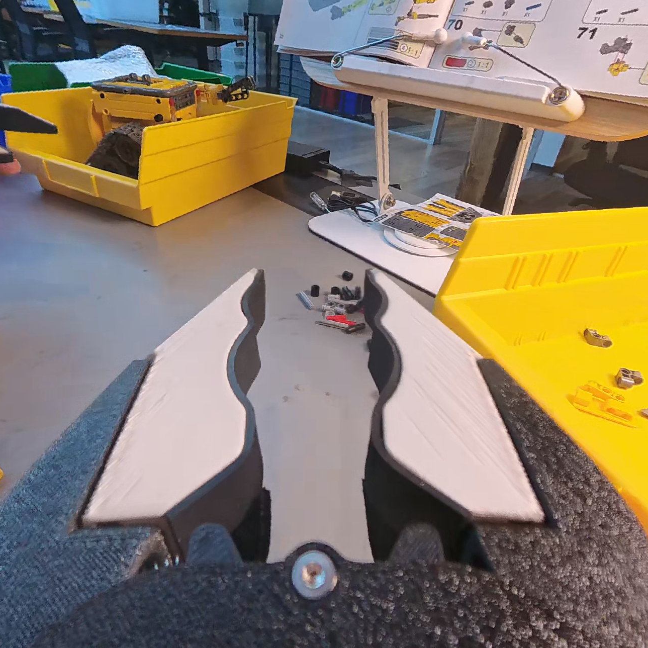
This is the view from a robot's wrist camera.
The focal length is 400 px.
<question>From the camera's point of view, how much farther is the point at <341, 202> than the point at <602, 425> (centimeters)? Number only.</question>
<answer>26.2</answer>
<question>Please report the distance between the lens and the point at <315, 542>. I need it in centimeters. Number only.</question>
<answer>18.5</answer>
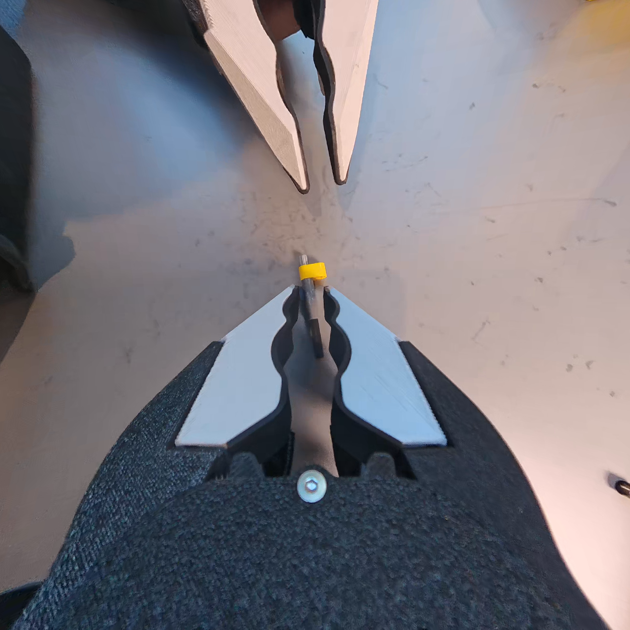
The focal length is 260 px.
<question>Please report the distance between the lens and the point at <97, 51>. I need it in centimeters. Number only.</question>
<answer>18.3</answer>
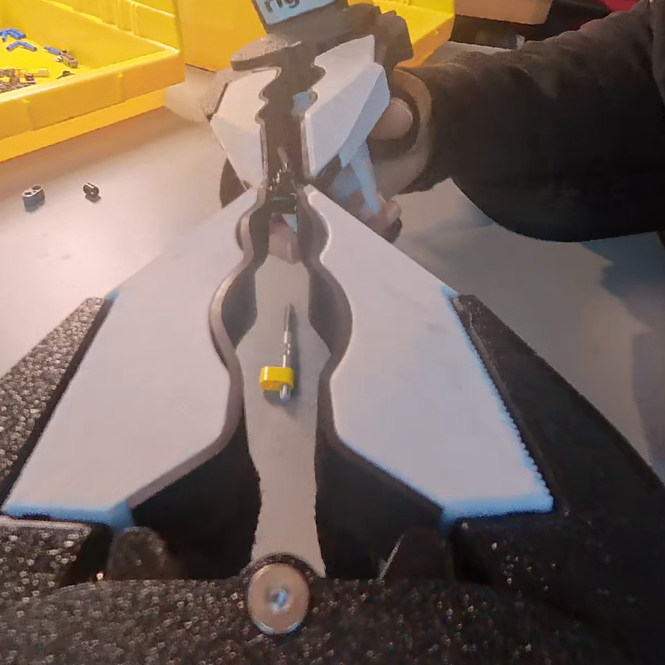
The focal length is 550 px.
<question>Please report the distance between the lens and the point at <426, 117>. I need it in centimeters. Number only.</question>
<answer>31.1</answer>
